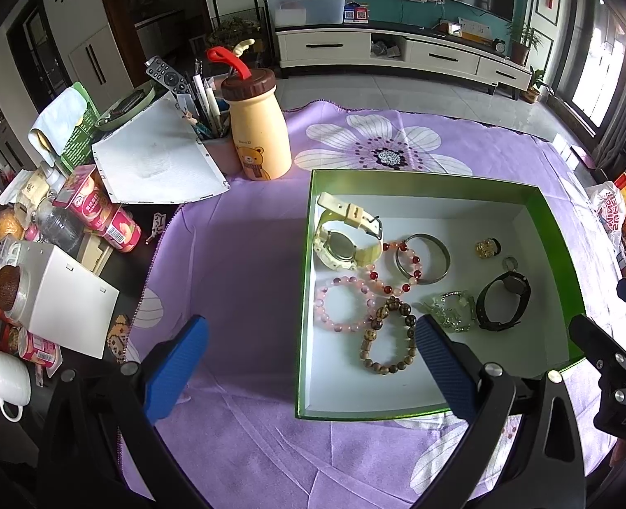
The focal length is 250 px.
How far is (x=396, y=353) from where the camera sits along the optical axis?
8.13 inches

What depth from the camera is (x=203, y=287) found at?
0.25 meters

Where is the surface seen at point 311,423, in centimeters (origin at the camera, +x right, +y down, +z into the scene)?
(-0.1, 14.6, 18.4)

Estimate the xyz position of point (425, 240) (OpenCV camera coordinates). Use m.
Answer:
(0.125, -0.014, 0.262)

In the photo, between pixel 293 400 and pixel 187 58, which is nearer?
pixel 293 400

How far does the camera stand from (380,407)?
0.608 ft

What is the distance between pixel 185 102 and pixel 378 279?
0.33m

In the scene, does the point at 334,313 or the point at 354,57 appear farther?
the point at 354,57

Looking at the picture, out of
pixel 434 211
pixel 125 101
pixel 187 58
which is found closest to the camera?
pixel 434 211

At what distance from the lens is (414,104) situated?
1209mm

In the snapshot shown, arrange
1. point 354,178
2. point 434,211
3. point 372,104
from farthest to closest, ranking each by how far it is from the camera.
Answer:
point 372,104 > point 434,211 > point 354,178

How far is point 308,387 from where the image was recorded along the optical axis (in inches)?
7.61

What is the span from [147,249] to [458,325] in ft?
1.24

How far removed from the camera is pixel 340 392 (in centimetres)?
19.4

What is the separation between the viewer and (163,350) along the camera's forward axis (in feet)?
0.25

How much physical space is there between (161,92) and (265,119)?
0.748 ft

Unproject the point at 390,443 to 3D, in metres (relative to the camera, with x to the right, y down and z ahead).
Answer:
(0.068, 0.166, 0.168)

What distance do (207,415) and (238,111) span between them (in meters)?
0.31

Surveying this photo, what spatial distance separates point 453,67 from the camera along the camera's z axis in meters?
1.22

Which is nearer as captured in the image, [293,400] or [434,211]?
[293,400]

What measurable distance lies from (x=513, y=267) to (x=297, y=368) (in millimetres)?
271

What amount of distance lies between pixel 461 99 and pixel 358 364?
1.84 metres

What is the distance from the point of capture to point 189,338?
0.09m
